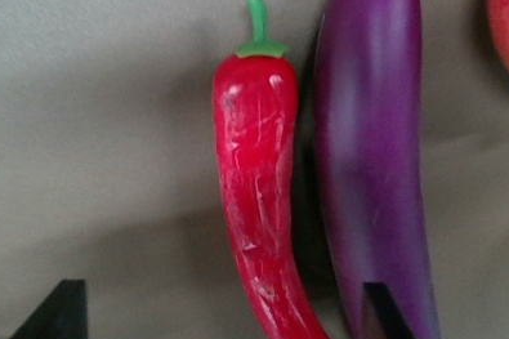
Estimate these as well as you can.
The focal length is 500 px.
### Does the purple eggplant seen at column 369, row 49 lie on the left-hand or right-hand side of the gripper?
To grasp the purple eggplant seen at column 369, row 49, the jaws have to slide right.

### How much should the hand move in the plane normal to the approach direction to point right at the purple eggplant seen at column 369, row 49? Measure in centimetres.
In the gripper's own frame, pointing the fingers straight at the purple eggplant seen at column 369, row 49 calls for a shift of 4.9 centimetres to the right and 8.1 centimetres up.

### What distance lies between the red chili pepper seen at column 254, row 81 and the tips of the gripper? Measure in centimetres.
The red chili pepper seen at column 254, row 81 sits 7.2 centimetres from the gripper's fingertips.

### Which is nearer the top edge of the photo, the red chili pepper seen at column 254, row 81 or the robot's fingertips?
The red chili pepper seen at column 254, row 81 is closer to the top edge than the robot's fingertips.

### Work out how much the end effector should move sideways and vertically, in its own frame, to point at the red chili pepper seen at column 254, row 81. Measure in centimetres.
The in-plane displacement from the gripper axis to the red chili pepper seen at column 254, row 81 amounts to 1.0 centimetres to the right and 7.0 centimetres up.

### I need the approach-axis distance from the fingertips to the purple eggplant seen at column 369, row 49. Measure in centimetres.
Depth-wise, along the approach, the purple eggplant seen at column 369, row 49 lies in front of the fingers by 1.3 centimetres.

